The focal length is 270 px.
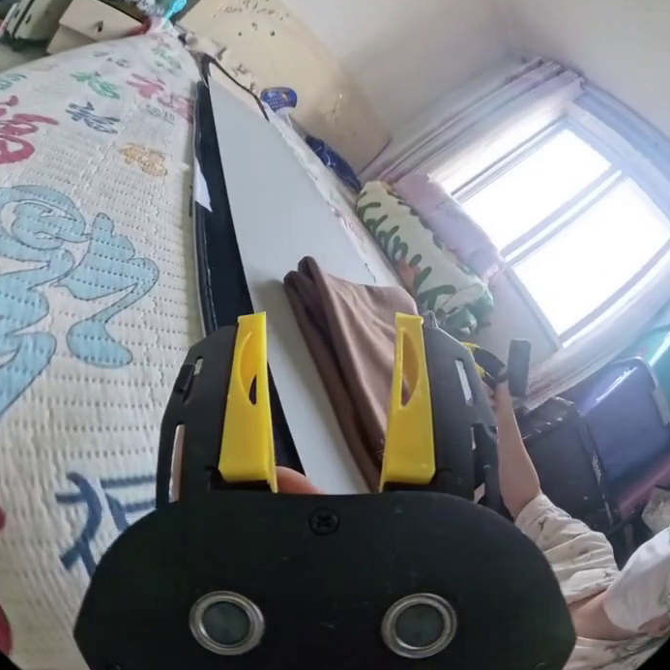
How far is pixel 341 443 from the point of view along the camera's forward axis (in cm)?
31.6

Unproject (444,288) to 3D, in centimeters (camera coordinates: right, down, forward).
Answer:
(60.7, -25.0, 141.9)

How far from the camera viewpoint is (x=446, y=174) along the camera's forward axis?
216.9 cm

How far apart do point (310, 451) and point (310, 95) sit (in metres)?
2.945

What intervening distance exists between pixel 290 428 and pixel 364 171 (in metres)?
3.216

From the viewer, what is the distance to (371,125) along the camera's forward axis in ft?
8.124

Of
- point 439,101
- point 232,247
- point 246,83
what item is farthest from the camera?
point 439,101

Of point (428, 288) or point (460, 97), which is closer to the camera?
point (428, 288)

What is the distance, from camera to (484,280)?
154.2 cm

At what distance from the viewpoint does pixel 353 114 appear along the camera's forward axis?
2.293 m

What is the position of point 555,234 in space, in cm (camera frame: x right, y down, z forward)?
(201.3, -86.2, 186.4)

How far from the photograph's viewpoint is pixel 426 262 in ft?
4.905

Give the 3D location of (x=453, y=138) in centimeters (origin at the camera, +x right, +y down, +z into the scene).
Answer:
(119.1, -190.5, 207.9)

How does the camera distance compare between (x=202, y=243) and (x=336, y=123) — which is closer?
(x=202, y=243)

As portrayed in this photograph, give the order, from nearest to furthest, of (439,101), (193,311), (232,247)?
(193,311)
(232,247)
(439,101)

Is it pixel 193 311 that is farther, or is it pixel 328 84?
pixel 328 84

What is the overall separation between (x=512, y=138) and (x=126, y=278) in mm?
3260

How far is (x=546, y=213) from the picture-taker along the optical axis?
6.338ft

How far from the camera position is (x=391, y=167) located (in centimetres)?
250.8

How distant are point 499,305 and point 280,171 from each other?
6.143ft

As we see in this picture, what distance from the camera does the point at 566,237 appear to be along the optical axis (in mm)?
1819

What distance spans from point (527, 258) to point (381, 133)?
2.146 meters

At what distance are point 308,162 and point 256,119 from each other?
1.553 feet
